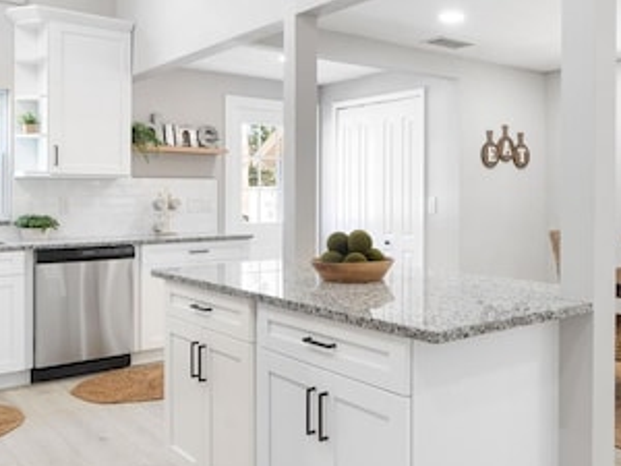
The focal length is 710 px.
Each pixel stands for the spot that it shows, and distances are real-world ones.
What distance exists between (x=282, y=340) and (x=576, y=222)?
1.04m

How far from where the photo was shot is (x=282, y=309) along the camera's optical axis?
2.44 m

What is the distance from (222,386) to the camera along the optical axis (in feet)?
9.30

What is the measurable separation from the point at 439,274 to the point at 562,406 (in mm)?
847

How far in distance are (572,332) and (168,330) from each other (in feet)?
5.89

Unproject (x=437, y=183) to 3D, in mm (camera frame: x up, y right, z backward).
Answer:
(416, 1077, -5869)

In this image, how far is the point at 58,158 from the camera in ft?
17.2

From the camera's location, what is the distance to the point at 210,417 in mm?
2938

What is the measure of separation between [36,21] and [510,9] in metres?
3.26

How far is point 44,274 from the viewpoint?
4.95 meters

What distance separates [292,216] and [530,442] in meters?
1.77

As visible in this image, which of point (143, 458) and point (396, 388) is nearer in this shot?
point (396, 388)

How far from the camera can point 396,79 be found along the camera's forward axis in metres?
6.14

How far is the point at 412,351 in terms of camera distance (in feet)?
6.14

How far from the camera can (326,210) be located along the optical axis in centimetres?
708

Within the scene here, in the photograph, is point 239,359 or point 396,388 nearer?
point 396,388

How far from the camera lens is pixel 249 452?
8.73 ft

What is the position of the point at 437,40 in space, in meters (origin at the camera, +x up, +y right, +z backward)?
(1.41, 0.93, -5.01)

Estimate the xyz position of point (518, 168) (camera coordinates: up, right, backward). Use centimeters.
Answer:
(56, 185, -606)

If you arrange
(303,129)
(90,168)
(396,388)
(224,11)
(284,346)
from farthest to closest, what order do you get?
(90,168) > (224,11) > (303,129) > (284,346) > (396,388)

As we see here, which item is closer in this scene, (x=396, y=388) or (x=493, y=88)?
(x=396, y=388)

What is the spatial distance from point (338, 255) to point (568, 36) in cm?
116

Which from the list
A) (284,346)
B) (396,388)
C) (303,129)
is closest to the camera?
(396,388)
